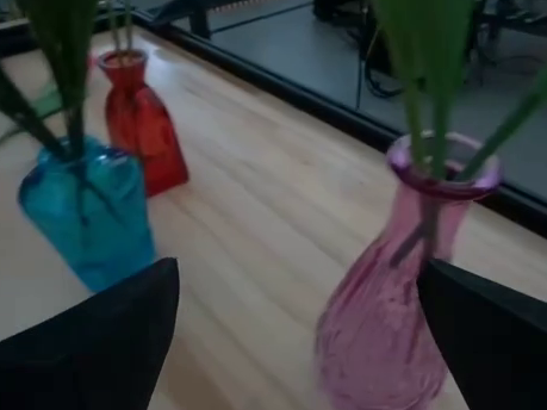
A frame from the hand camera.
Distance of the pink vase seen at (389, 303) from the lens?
It's about 15.2 cm away.
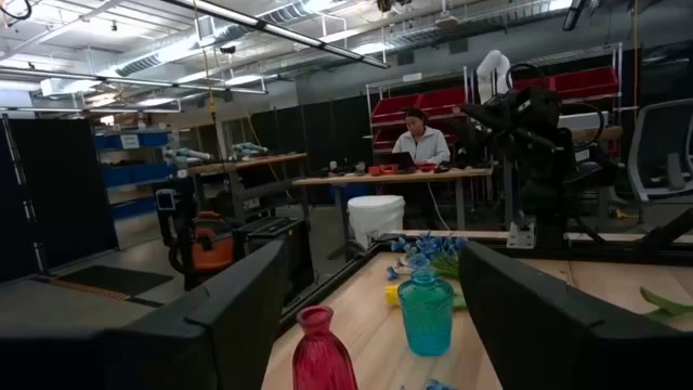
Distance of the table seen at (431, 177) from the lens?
It's about 272.0 cm away.
